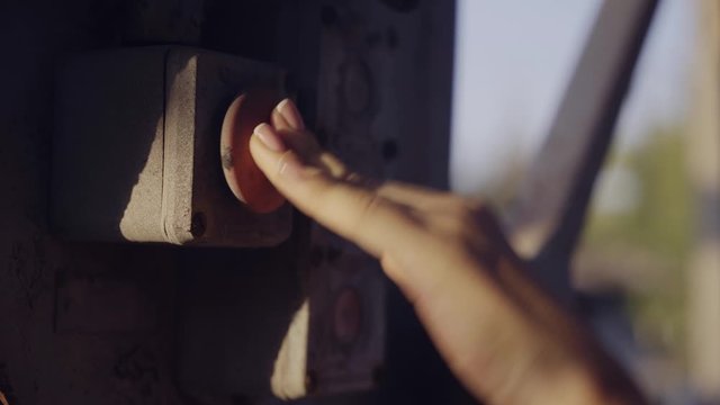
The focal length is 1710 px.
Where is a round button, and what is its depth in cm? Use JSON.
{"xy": [241, 154], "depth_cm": 64.4}
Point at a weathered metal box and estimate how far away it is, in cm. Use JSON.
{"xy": [154, 147], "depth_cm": 65.2}
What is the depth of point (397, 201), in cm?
58.7
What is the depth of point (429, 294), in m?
0.557
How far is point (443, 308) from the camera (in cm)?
55.3
